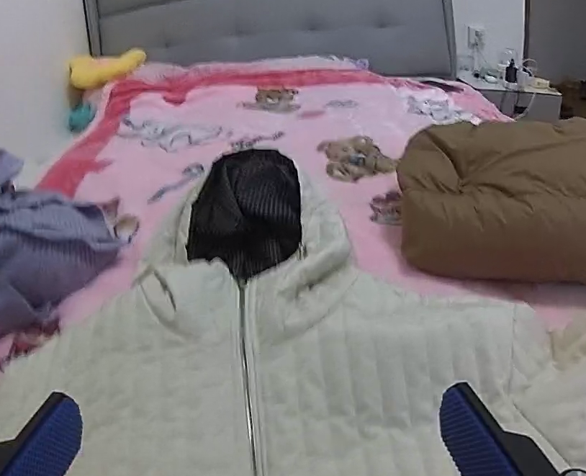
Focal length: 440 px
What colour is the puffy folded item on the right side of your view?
Brown
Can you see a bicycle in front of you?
No, there is no bicycle.
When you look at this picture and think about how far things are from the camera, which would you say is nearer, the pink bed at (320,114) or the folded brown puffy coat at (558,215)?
That's the folded brown puffy coat.
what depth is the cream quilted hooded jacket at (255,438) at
Looks like 13.2 inches.
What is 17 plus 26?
43
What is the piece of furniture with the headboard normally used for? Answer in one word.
Sleeping
